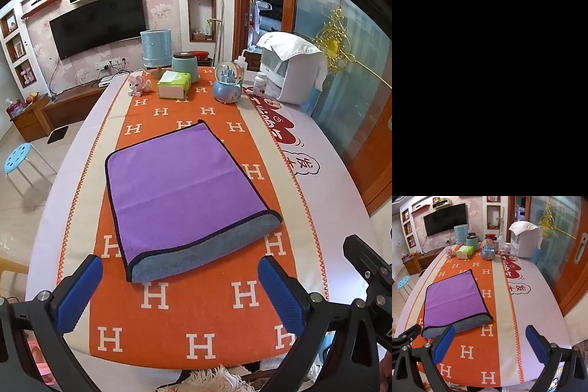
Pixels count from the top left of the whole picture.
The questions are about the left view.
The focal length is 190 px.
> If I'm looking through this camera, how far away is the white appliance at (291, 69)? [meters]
Approx. 0.492 meters.
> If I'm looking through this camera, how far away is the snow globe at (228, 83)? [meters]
Approx. 0.536 meters.
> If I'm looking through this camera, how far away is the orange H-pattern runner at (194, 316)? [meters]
Approx. 0.247 meters.
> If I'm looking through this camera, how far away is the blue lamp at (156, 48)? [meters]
Approx. 0.597 meters.
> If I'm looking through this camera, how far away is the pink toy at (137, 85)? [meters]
Approx. 0.591 meters.
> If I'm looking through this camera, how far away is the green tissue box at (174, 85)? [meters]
Approx. 0.555 meters.
